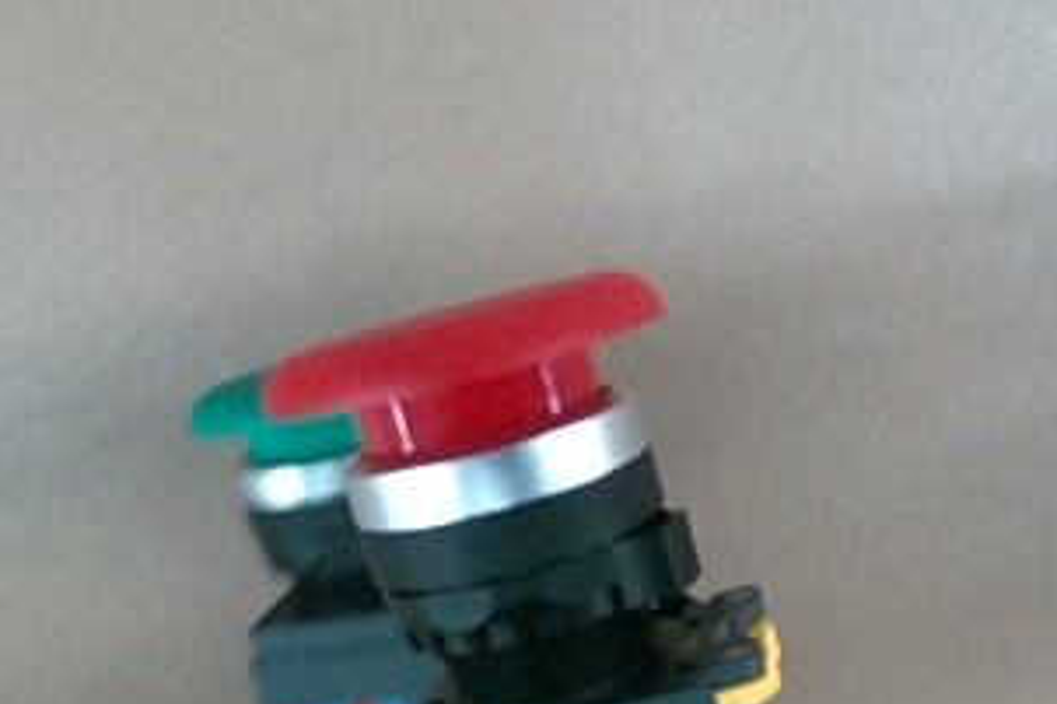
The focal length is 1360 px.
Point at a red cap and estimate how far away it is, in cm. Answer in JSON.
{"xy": [488, 373], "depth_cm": 12.2}
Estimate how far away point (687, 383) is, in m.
0.23
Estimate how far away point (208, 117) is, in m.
0.23
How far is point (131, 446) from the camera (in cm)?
24.2
